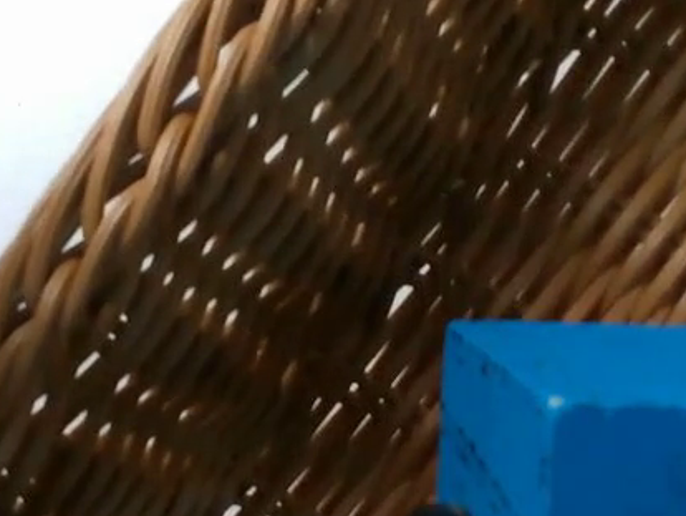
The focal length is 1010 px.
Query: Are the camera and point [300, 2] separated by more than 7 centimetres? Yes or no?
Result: yes
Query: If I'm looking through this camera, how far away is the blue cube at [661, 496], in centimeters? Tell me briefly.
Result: Roughly 9.1 centimetres.
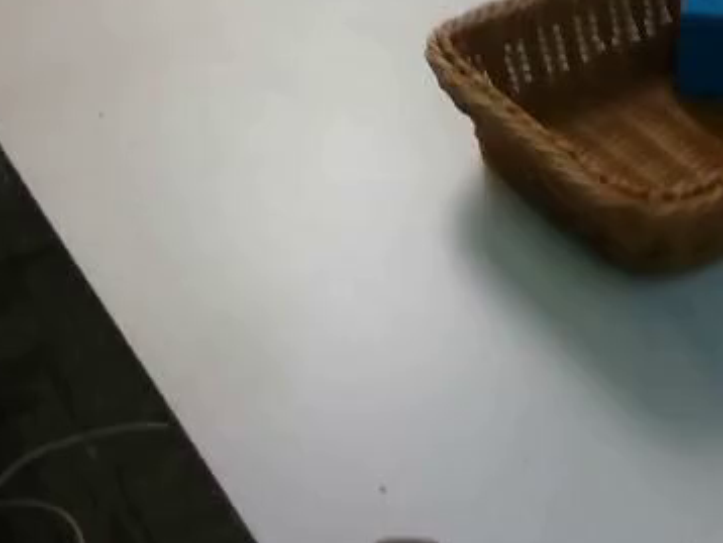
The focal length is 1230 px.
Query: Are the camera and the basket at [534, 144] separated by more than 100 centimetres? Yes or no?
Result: no
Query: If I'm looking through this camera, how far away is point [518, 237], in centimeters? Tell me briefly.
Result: Roughly 60.1 centimetres.
